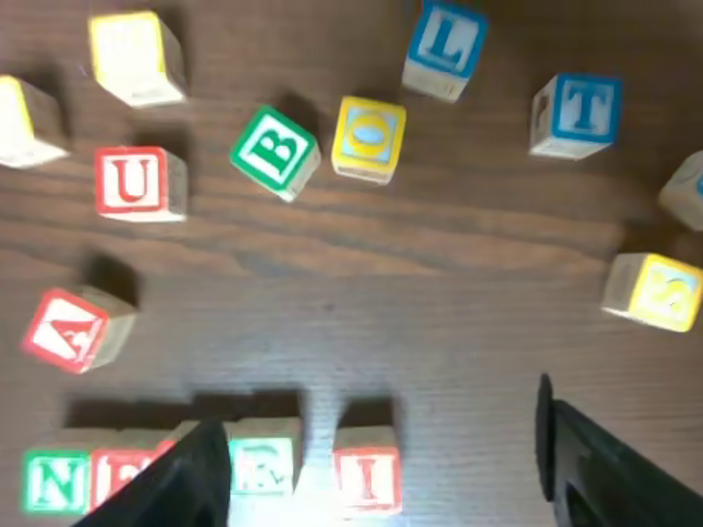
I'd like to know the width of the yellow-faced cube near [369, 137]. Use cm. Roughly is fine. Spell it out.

three centimetres

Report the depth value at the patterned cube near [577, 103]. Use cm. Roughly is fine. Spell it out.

twenty-three centimetres

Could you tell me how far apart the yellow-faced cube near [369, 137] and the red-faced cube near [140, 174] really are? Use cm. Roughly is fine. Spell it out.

ten centimetres

